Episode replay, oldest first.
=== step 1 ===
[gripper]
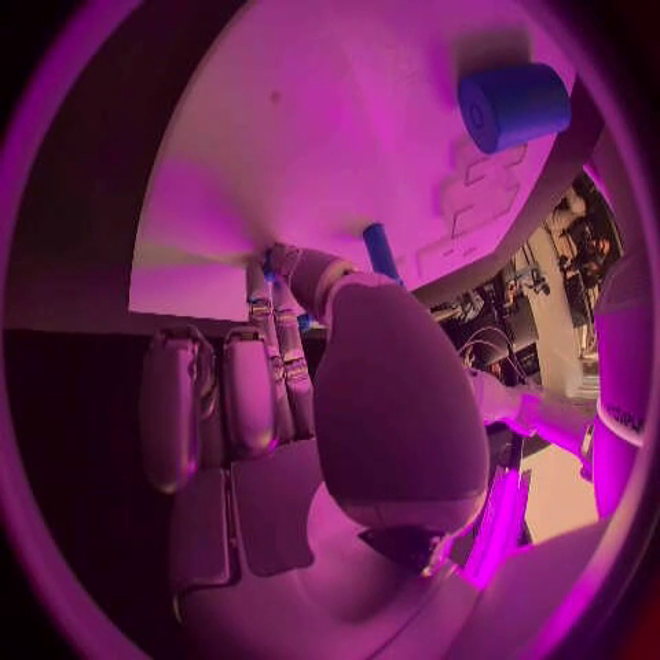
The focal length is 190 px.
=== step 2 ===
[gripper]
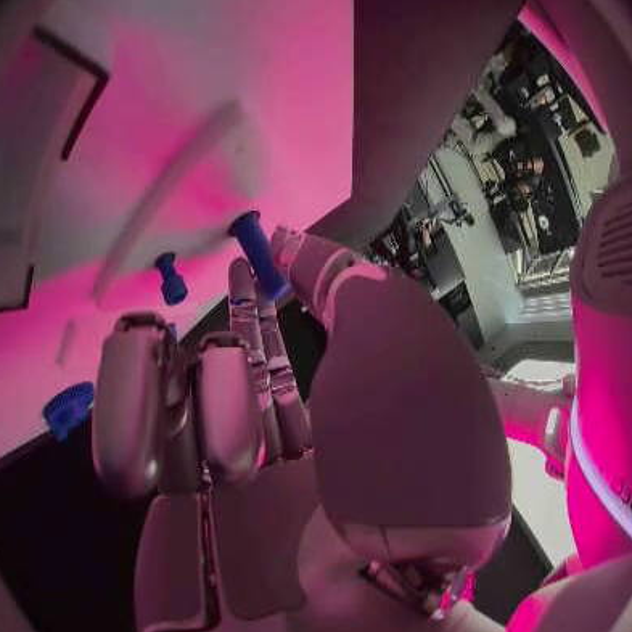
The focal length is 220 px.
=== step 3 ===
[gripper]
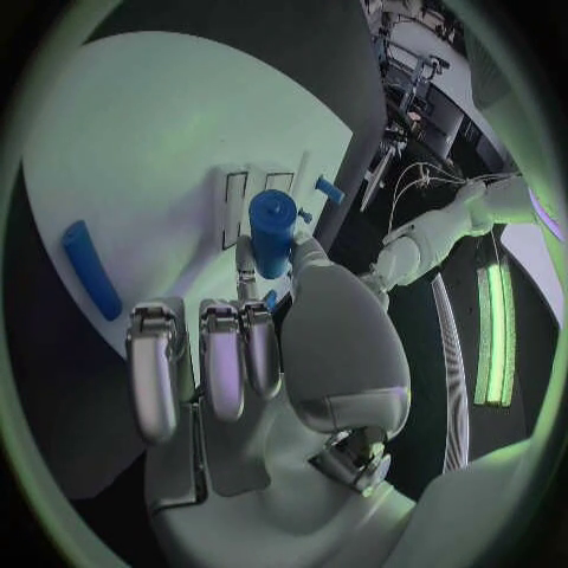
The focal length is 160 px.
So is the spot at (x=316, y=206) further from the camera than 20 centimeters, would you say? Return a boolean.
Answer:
true
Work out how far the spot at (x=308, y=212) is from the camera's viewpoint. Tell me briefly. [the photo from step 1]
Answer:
Close to 10.8 centimeters.
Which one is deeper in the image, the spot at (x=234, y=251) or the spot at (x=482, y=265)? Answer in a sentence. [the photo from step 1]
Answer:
The spot at (x=482, y=265) sits farther back.
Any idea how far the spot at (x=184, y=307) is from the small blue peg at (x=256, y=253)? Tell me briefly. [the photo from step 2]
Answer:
Straight line: 10.6 centimeters.
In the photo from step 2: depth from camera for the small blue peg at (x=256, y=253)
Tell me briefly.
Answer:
About 12.2 centimeters.
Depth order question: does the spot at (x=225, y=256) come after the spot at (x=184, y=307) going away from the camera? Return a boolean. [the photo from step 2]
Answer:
false
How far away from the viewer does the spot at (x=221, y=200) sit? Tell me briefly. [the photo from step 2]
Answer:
9.6 centimeters, roughly.
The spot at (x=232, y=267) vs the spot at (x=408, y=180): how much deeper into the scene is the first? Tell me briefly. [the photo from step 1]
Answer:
Approximately 2.9 centimeters.
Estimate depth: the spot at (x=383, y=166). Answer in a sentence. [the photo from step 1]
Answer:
The camera is 8.7 centimeters from the spot at (x=383, y=166).
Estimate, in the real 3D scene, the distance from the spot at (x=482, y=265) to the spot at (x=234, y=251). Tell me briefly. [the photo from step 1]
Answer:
Somewhere around 50.1 centimeters.
